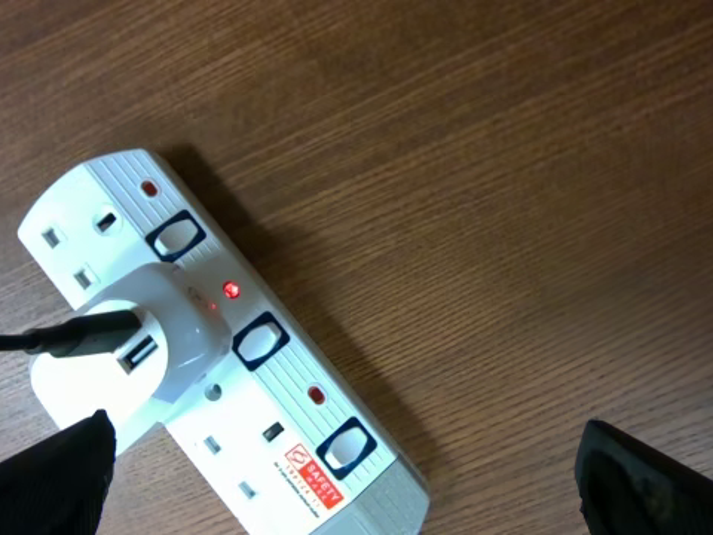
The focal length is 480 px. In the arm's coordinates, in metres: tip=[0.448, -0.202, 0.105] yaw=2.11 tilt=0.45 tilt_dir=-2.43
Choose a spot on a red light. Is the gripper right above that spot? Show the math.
Red light: at (233, 290)
Where the gripper would land: (369, 349)
Gap right in the picture: about -0.055 m
Gap up in the picture: about 0.026 m
Picture right, in the arm's axes = (cos(yaw), sin(yaw)) = (cos(2.11), sin(2.11)) = (-0.513, 0.858)
Picture up, in the arm's axes = (-sin(yaw), cos(yaw)) = (-0.858, -0.513)
Move = gap right * picture right + gap up * picture up = -0.055 * (-0.513, 0.858) + 0.026 * (-0.858, -0.513) = (0.006, -0.061) m
Goal = tip + move = (0.448, -0.202) + (0.006, -0.061) = (0.454, -0.263) m
Length of the move = sqrt(0.006^2 + (-0.061)^2) = 0.061 m
Lined up (within 0.02 m)? 0.061 >= 0.02, so no
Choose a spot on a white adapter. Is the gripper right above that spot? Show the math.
White adapter: at (220, 373)
Where the gripper would land: (369, 349)
Gap right in the picture: about -0.058 m
Gap up in the picture: about -0.007 m
Picture right, in the arm's axes = (cos(yaw), sin(yaw)) = (cos(2.11), sin(2.11)) = (-0.513, 0.858)
Picture up, in the arm's axes = (-sin(yaw), cos(yaw)) = (-0.858, -0.513)
Move = gap right * picture right + gap up * picture up = -0.058 * (-0.513, 0.858) + (-0.007) * (-0.858, -0.513) = (0.036, -0.046) m
Goal = tip + move = (0.448, -0.202) + (0.036, -0.046) = (0.484, -0.248) m
Length of the move = sqrt(0.036^2 + (-0.046)^2) = 0.058 m
Lined up (within 0.02 m)? 0.058 >= 0.02, so no
